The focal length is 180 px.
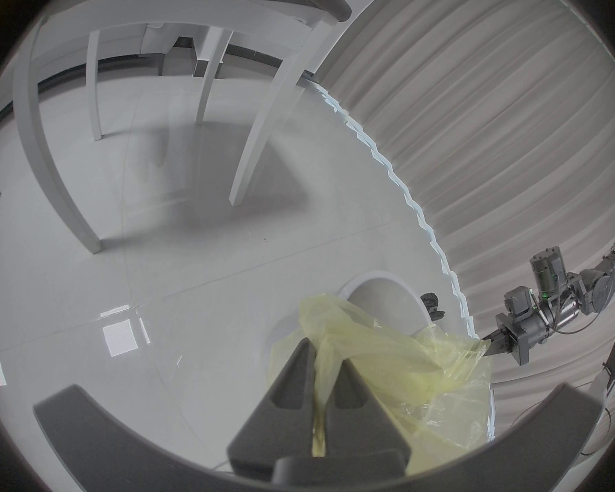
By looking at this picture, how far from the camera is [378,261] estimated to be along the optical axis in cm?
64.3

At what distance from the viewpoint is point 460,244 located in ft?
3.263

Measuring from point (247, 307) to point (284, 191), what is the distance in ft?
1.173

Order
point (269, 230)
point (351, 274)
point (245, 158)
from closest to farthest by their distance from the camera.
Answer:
point (245, 158), point (269, 230), point (351, 274)

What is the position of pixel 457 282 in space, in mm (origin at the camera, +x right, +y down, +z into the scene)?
(1084, 265, 1034)

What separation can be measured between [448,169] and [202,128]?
53.85 inches

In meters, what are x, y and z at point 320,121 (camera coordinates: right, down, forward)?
(0.078, -0.796, 1.001)

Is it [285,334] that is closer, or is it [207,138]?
[285,334]

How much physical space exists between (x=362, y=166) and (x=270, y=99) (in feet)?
2.926

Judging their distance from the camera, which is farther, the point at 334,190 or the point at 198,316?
the point at 334,190

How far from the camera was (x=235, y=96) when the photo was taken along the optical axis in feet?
2.183

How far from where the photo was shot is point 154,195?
1.072 feet

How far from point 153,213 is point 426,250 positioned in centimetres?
126.2

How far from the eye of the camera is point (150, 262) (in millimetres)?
277

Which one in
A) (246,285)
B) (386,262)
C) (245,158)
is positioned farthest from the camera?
(386,262)

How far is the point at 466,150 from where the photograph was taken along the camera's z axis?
2.661 feet

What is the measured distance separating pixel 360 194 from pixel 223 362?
2.605ft

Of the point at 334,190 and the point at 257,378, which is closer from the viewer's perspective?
the point at 257,378

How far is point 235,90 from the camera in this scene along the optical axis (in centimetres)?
69.2

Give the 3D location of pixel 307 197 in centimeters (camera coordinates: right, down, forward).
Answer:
(0.0, -16.0, 58.6)

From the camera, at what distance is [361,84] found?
3.782ft

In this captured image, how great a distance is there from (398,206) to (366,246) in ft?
1.830

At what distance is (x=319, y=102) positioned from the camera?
1225 millimetres
